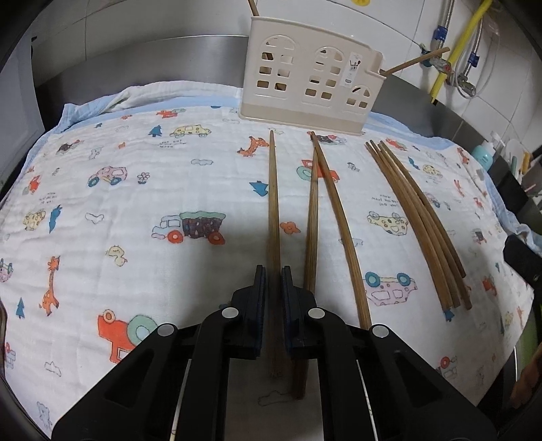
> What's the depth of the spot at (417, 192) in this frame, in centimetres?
22 cm from the camera.
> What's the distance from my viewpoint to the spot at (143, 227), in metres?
Close to 0.13 m.
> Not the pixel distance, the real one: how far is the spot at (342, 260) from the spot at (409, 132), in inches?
approx 17 in
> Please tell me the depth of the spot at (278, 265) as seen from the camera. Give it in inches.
It's roughly 5 in from the lens.
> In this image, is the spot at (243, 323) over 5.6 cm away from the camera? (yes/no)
yes
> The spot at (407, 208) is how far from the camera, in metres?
Maybe 0.19 m.
